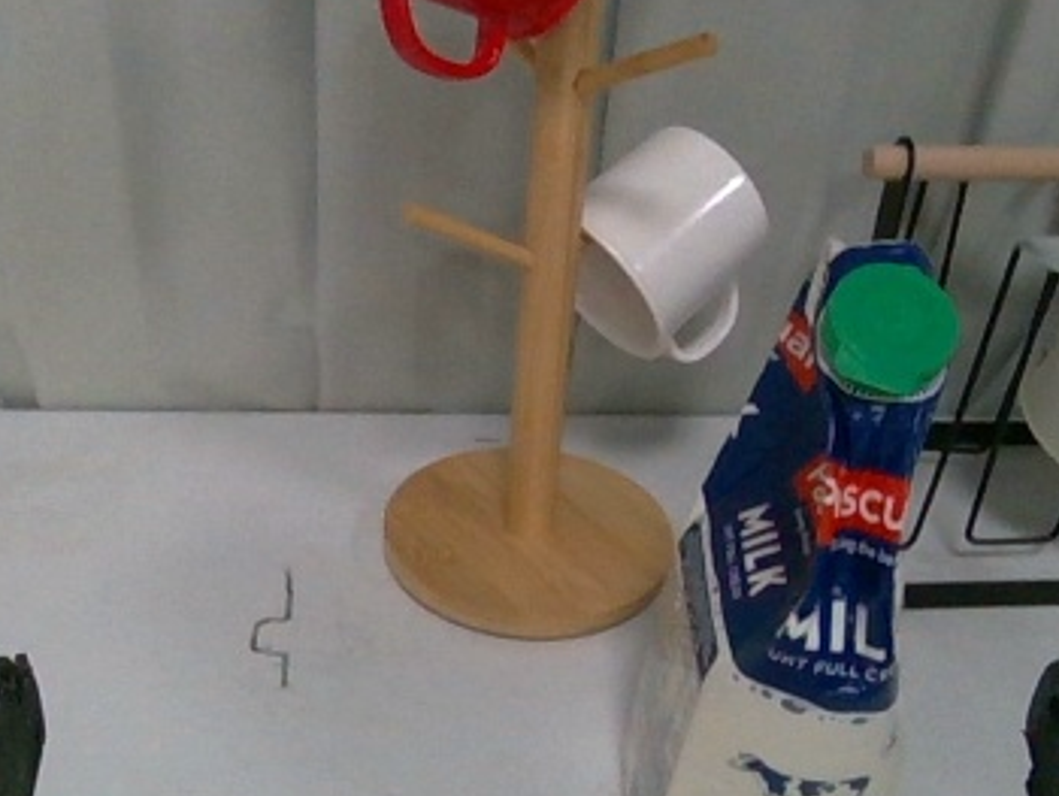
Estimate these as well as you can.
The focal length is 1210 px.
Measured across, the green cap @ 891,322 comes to 3 centimeters.
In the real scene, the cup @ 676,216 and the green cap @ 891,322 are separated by 19 centimeters, point to point.
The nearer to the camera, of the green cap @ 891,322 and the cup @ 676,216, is the green cap.
